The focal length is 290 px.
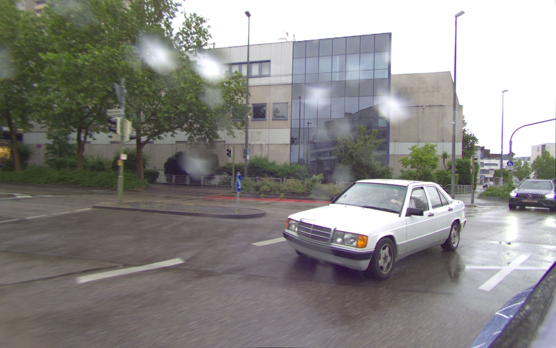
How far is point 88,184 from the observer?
70.9ft

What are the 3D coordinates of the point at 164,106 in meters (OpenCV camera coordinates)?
(-6.61, -3.71, 17.25)

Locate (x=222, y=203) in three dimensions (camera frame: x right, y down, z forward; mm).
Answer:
(-2311, 1405, 12868)

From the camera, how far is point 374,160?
76.5 feet

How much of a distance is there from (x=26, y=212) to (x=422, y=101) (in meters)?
41.8

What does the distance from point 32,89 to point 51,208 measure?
18648 mm

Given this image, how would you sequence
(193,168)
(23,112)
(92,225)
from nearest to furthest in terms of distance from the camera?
(92,225) < (193,168) < (23,112)

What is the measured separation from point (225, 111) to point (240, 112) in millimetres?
1801

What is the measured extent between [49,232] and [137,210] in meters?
3.13

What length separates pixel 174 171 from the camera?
27.4 meters

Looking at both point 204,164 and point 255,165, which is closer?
point 255,165

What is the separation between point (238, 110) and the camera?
26186mm

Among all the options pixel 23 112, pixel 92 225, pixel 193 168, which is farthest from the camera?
pixel 23 112

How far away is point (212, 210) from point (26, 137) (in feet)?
150

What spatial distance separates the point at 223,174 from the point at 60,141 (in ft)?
62.5

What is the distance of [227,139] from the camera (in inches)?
1283

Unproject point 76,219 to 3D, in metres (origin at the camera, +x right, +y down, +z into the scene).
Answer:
(-5.42, 1.29, 7.86)

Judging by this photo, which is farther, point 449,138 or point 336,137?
point 449,138

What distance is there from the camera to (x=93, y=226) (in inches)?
277

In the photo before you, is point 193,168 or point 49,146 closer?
point 193,168

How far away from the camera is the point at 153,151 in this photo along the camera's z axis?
35.0 metres

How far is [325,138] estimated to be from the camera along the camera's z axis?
29.7 metres

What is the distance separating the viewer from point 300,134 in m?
30.4
